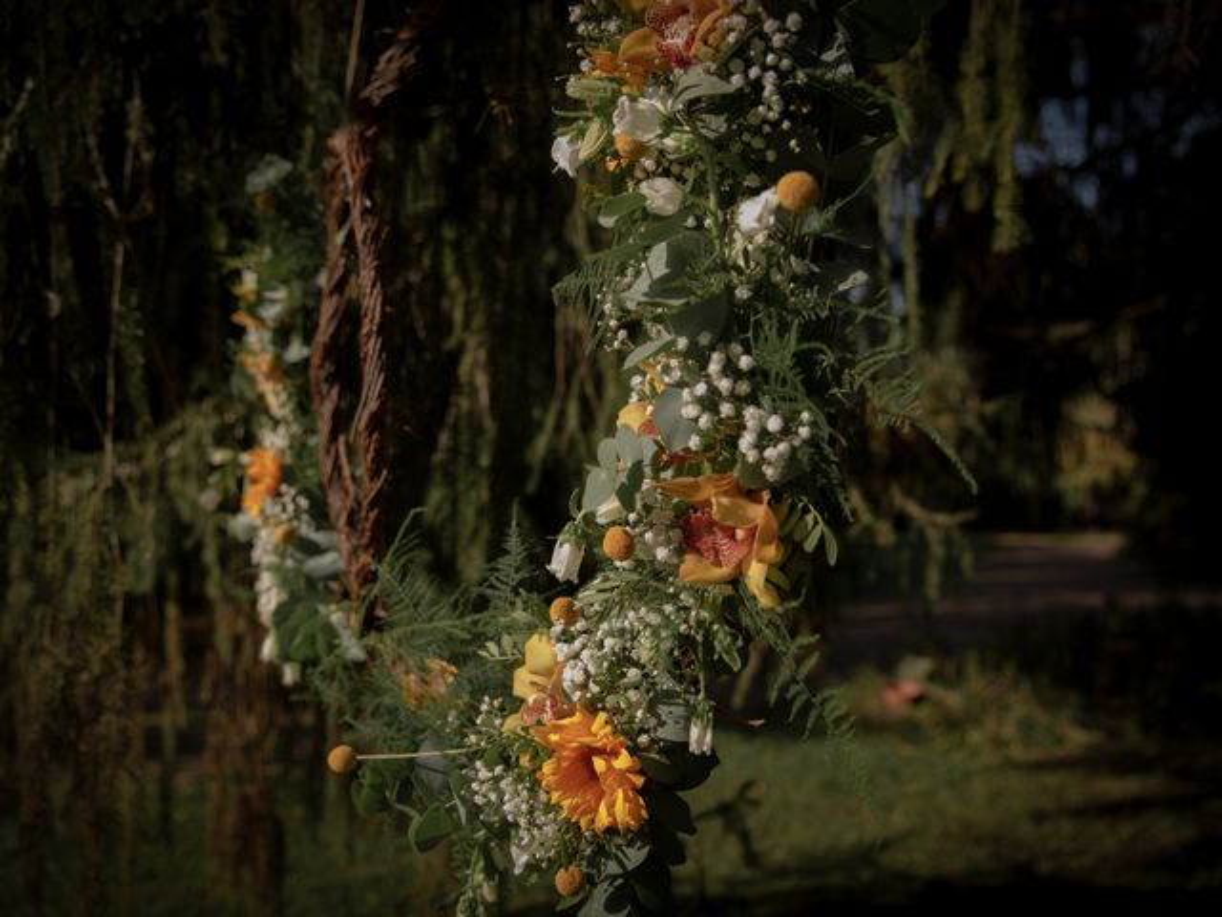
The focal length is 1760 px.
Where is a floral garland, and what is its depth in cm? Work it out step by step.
Position in the image: (283, 440)
Opposite edges: (264, 161), (298, 677)
Size in pixels = √((298 - 264)² + (677 - 161)²) = 517 px
Real size ≈ 52.4 cm
Depth = focal length · real size / size in pixels = 1760 · 52.4 / 517 = 178.4 cm
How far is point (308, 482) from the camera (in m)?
1.750
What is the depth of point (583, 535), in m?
1.305
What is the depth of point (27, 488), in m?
1.877
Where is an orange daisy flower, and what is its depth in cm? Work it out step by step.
Position in the image: (592, 772)
Opposite edges: (558, 721), (629, 830)
Size in pixels = √((629 - 558)² + (830 - 721)²) = 130 px
Real size ≈ 9.2 cm
Depth = focal length · real size / size in pixels = 1760 · 9.2 / 130 = 124.6 cm
